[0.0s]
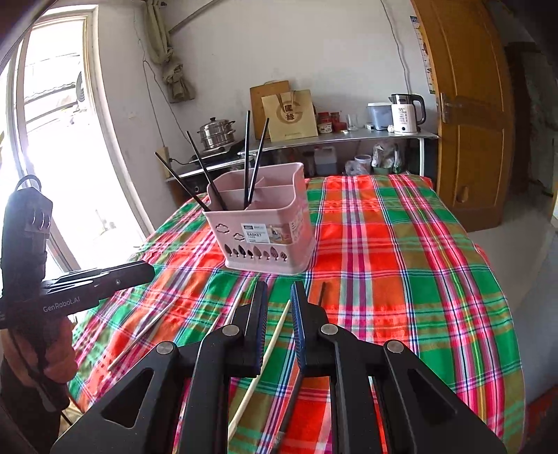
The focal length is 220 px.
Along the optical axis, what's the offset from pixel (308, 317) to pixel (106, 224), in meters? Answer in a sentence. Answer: My estimate is 2.866m.
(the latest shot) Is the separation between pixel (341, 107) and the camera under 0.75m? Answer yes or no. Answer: no
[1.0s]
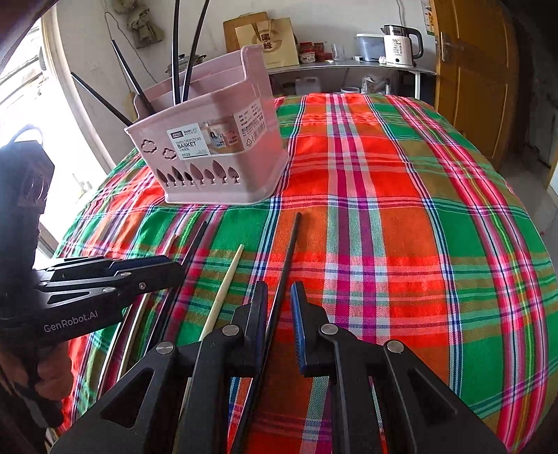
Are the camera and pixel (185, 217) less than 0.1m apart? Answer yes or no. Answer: no
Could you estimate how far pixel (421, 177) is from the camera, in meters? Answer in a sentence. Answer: Its depth is about 0.174m.
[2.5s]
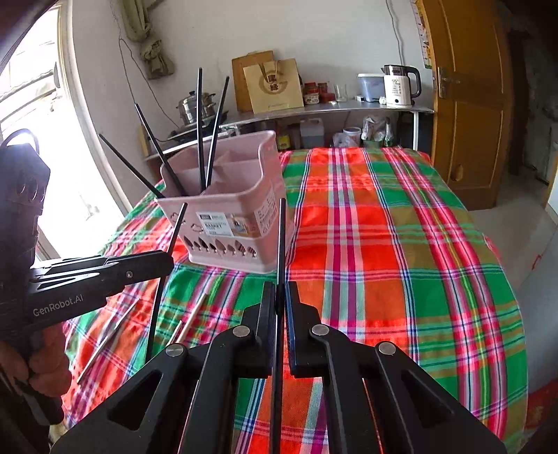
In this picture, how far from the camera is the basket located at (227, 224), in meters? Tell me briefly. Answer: About 0.220m.
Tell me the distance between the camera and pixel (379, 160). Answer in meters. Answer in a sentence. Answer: Its depth is about 0.414m.
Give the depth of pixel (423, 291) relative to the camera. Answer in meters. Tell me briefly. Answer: Estimated at 0.181m.
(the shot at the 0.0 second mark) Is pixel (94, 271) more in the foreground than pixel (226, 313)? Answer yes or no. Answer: yes
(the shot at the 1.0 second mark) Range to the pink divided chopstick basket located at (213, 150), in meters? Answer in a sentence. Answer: The depth is 0.166m.
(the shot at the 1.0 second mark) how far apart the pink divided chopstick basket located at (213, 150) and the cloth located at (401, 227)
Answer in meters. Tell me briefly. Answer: 0.164m
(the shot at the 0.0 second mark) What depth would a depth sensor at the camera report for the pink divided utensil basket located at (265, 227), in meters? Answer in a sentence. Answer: The pink divided utensil basket located at (265, 227) sits about 0.284m away.
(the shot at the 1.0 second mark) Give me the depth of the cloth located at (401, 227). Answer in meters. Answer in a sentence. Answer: The cloth located at (401, 227) sits about 0.144m away.
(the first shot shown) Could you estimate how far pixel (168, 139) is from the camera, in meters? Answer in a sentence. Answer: The depth is 1.402m.
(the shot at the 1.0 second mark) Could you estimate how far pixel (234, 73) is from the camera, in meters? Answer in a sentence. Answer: The depth is 0.144m.
